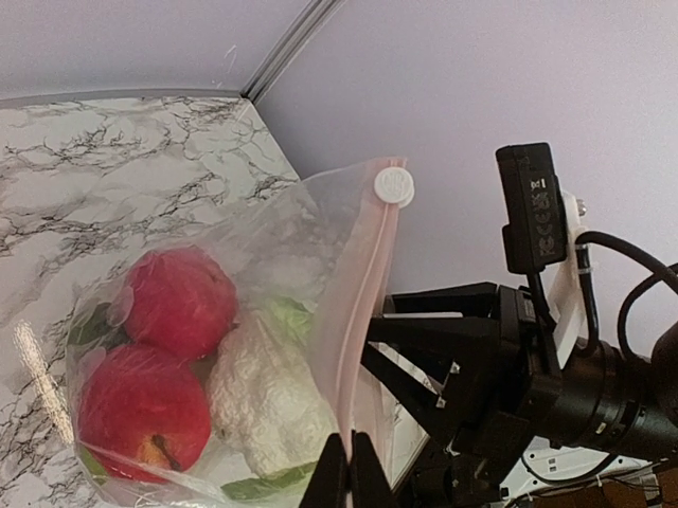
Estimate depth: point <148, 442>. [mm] 139 mm
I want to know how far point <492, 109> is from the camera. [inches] 18.4 in
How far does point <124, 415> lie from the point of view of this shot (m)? 0.138 m
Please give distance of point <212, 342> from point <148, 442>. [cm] 6.8 cm
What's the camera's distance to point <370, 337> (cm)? 17.0 cm
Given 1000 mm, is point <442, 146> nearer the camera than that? yes
